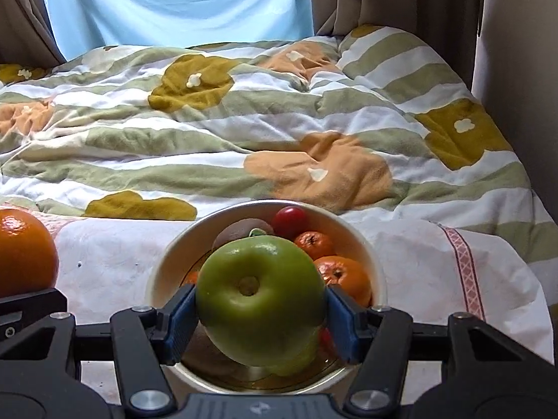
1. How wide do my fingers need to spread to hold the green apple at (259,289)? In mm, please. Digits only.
44
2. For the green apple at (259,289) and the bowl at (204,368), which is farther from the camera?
bowl
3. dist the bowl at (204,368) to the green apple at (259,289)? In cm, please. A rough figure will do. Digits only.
17
